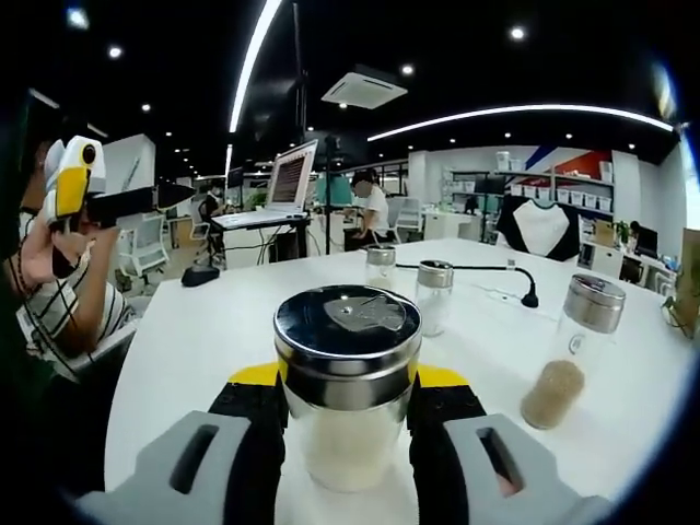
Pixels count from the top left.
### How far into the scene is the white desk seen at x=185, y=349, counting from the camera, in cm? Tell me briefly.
Roughly 21.2 cm.

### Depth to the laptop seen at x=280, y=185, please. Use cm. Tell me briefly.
Looks like 81.4 cm.

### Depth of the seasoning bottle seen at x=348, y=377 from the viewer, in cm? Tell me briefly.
Somewhere near 6.1 cm.

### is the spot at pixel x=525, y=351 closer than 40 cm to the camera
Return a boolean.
True

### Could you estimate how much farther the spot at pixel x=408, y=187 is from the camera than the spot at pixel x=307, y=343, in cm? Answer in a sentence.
The spot at pixel x=408, y=187 sits 569.6 cm further back.

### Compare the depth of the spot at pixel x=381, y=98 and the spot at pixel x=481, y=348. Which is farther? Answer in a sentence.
The spot at pixel x=381, y=98 is further away.

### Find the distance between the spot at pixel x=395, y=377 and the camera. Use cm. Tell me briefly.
6.5 cm.

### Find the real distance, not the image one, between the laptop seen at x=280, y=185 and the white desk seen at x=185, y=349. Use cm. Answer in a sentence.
It's about 72.2 cm.

